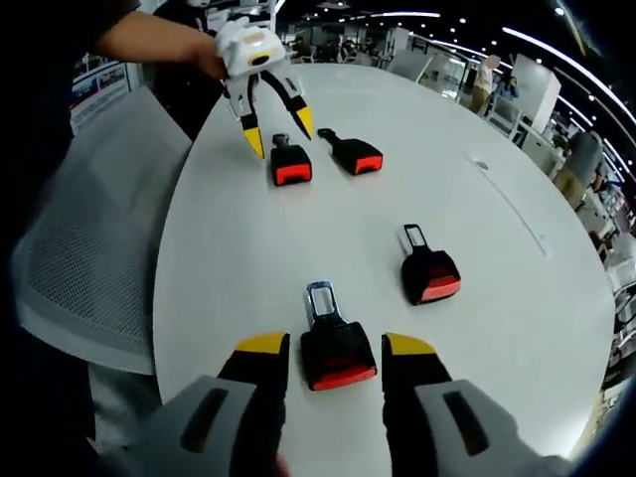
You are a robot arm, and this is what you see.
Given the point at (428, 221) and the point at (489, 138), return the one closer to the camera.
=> the point at (428, 221)
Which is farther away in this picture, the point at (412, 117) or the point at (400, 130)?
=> the point at (412, 117)
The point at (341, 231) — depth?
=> roughly 21.9 cm
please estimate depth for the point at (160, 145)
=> roughly 25.3 cm
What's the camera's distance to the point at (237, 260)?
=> roughly 19.2 cm
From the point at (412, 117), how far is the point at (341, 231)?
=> roughly 47.5 cm
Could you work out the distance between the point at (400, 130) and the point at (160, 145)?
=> roughly 48.4 cm
